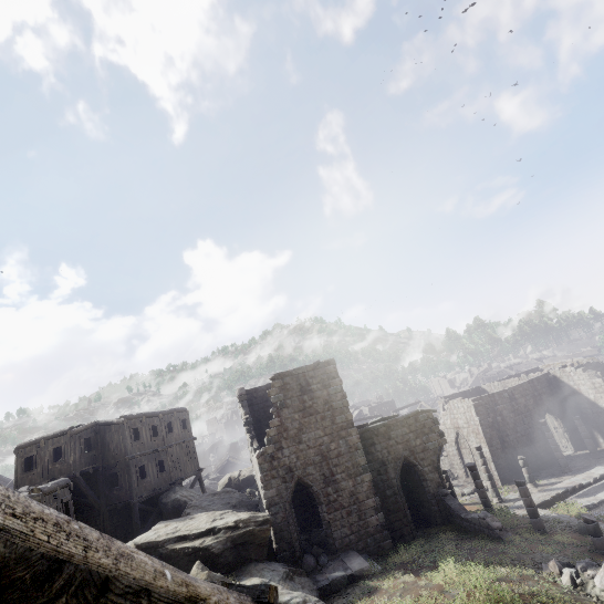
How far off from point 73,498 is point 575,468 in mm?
37865

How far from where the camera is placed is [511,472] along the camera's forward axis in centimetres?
3075

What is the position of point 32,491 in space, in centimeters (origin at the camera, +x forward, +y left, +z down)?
(1618, 1212, 856)

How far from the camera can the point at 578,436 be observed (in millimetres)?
33426

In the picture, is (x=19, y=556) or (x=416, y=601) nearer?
(x=19, y=556)

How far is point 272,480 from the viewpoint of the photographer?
19.6 m

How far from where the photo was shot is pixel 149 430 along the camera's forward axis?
1144 inches

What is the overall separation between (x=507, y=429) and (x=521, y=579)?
67.9 feet

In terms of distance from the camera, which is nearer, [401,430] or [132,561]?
[132,561]

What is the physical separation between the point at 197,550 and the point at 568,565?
1515cm

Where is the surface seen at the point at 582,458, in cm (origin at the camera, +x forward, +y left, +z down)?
(3083, -2363, 1326)

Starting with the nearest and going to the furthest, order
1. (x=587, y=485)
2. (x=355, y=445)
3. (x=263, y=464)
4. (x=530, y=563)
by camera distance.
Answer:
(x=530, y=563), (x=263, y=464), (x=355, y=445), (x=587, y=485)

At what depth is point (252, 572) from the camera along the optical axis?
16.0m

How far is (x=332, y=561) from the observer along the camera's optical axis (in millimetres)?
18621

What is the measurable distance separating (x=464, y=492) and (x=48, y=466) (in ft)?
103

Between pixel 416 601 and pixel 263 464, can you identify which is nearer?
pixel 416 601

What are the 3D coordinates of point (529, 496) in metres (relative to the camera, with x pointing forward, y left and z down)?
(19.76, -12.24, 10.50)

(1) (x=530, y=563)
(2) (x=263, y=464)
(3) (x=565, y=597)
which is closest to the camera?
(3) (x=565, y=597)

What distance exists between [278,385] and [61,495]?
12447mm

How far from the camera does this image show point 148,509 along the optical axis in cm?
2613

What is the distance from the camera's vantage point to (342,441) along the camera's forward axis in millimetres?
20958

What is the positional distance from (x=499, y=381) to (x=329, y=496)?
33.9m

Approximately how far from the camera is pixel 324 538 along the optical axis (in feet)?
66.8
